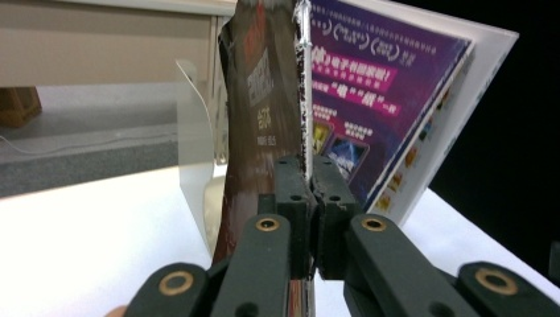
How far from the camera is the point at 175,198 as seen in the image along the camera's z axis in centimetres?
37.6

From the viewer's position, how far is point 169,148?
5.183 feet

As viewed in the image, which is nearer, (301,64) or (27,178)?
(301,64)

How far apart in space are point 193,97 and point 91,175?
1309 millimetres

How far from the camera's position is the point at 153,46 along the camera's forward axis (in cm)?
135.8

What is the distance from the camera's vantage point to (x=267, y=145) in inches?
6.35

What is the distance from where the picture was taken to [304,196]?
0.275 feet

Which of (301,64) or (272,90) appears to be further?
(272,90)

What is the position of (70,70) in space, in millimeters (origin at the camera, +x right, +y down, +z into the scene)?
(-909, -382, 1240)

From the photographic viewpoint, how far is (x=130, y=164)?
1410 mm

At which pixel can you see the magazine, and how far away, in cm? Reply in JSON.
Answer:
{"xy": [264, 99], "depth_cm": 16.1}

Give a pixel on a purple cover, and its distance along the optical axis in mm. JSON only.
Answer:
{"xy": [377, 93], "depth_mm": 288}

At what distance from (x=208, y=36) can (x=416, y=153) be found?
1.405m

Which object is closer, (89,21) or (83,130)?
(89,21)

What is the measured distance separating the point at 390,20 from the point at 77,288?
0.385 meters

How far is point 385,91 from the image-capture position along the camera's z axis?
0.283 m

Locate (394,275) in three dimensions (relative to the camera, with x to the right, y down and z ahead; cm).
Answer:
(2.2, 2.3, 5.5)

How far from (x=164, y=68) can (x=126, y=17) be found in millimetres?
276

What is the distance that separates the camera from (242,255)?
0.197 feet
